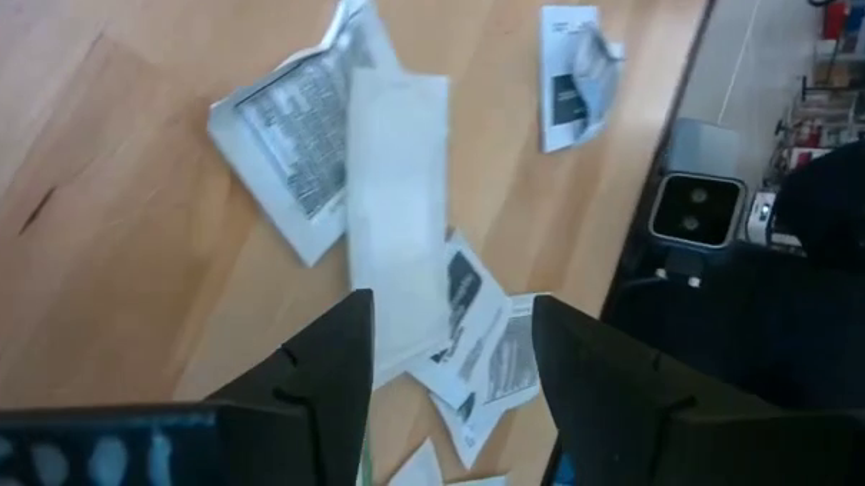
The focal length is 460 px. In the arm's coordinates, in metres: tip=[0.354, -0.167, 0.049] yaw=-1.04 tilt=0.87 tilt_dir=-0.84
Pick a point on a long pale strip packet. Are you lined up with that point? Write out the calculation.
Long pale strip packet: at (395, 206)
Where the gripper would land if lowered straight down: (361, 284)
Error right in the image ≈ 0.013 m
Error up in the image ≈ 0.020 m
Image right, in the arm's axes = (cos(yaw), sin(yaw)) = (cos(-1.04), sin(-1.04)) = (0.506, -0.862)
Image up, in the arm's axes = (-sin(yaw), cos(yaw)) = (0.862, 0.506)
Move = error right × image right + error up × image up = 0.013 × (0.506, -0.862) + 0.020 × (0.862, 0.506) = (0.024, -0.001) m
Goal = tip + move = (0.354, -0.167) + (0.024, -0.001) = (0.378, -0.168) m
Distance to move = √(0.024² + (-0.001)²) = 0.024 m
Lined up (within 0.02 m)? 0.024 ≥ 0.02, so no
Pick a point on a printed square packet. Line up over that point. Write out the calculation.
Printed square packet: at (288, 142)
Where the gripper would land if lowered straight down: (361, 284)
Error right in the image ≈ -0.022 m
Error up in the image ≈ 0.040 m
Image right, in the arm's axes = (cos(yaw), sin(yaw)) = (cos(-1.04), sin(-1.04)) = (0.506, -0.862)
Image up, in the arm's axes = (-sin(yaw), cos(yaw)) = (0.862, 0.506)
Move = error right × image right + error up × image up = -0.022 × (0.506, -0.862) + 0.040 × (0.862, 0.506) = (0.023, 0.039) m
Goal = tip + move = (0.354, -0.167) + (0.023, 0.039) = (0.377, -0.128) m
Distance to move = √(0.023² + 0.039²) = 0.045 m
Lined up to begin with (within 0.02 m)? 0.045 ≥ 0.02, so no
